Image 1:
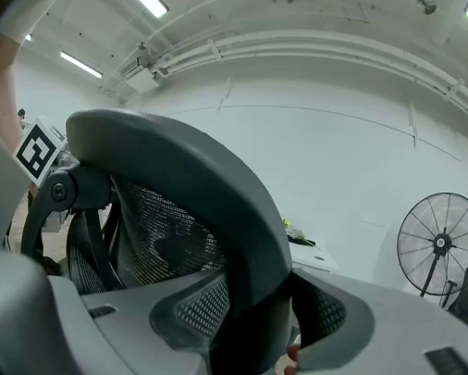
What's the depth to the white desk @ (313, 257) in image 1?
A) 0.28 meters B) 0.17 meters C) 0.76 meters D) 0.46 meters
C
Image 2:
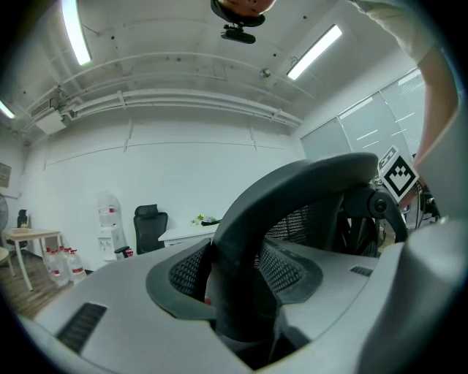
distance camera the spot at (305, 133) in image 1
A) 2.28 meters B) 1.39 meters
B
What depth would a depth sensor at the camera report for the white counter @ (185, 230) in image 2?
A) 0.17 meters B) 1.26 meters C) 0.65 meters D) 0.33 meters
B
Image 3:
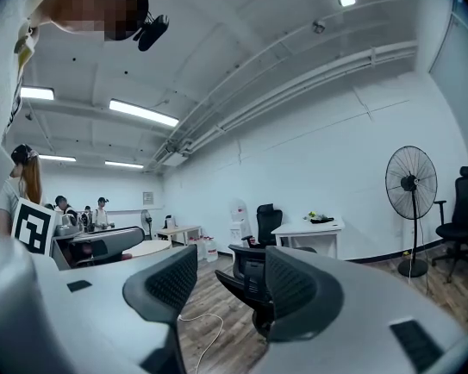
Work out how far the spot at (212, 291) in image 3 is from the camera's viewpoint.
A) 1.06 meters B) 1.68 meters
B
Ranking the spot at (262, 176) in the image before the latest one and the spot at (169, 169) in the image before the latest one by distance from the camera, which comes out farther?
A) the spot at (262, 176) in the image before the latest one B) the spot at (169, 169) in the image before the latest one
A
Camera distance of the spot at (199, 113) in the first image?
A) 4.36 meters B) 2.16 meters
B
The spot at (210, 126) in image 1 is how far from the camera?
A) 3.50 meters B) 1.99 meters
B
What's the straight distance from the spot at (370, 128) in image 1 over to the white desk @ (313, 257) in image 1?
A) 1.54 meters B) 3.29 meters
A
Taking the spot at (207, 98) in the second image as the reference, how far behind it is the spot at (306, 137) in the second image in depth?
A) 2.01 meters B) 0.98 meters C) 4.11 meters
B
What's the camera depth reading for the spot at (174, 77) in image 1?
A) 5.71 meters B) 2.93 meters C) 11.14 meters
B
